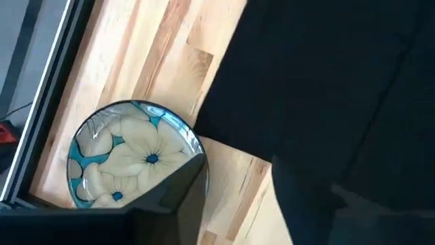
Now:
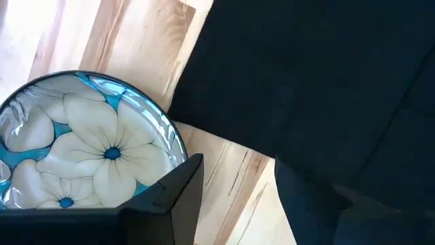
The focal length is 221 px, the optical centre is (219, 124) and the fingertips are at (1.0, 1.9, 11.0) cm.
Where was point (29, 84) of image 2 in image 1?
[100, 110]
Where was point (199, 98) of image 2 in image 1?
[217, 117]
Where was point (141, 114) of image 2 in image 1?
[175, 130]
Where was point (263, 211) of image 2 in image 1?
[267, 208]
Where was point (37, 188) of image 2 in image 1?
[98, 184]
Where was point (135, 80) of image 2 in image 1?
[171, 105]
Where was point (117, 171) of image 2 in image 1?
[155, 172]
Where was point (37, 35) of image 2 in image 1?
[105, 73]
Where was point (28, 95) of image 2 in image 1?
[98, 117]
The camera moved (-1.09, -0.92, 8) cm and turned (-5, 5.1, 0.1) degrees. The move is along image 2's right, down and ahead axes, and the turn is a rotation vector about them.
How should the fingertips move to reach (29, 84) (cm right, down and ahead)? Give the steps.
In image 1: (100, 110)
Lens distortion: small
With the camera's turn undone = (100, 110) rotated by (5, -5.1, -0.1) degrees = (72, 89)
Shift in x = 72 - 29 = 43 px
Pixels from centre = 72 - 219 = -147 px
Depth = (focal length · move right - pixels from centre · move ahead) / shift = (221 · (-1.09) - (-147) · 8) / 43 = (-240.89 - (-1176)) / 43 = 935.11 / 43 = 21.7 cm
Right of the camera ≈ -18.9 cm
Down from the camera ≈ -4.0 cm
Offset = (right, down, depth) - fingertips = (-18.9, -4.0, 21.7) - (1.0, 1.9, 11.0) = (-19.9, -5.9, 10.7) cm
If I closed now, would that point be between the fingertips? no
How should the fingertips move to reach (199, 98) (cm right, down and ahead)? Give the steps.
In image 1: (217, 117)
Lens distortion: small
With the camera's turn undone = (217, 117) rotated by (5, -5.1, -0.1) degrees = (197, 98)
Shift in x = 197 - 199 = -2 px, too small to triangulate
Estimated depth ≈ 24.0 cm
Right of the camera = (x - centre x) · depth / focal length = (199 - 219) · 24.0 / 221 = -2.2 cm
Down from the camera = (y - centre y) · depth / focal length = (98 - 124) · 24.0 / 221 = -2.8 cm
Offset = (right, down, depth) - fingertips = (-2.2, -2.8, 24.0) - (1.0, 1.9, 11.0) = (-3.2, -4.7, 13.0) cm
If I closed now, would that point be between the fingertips? no
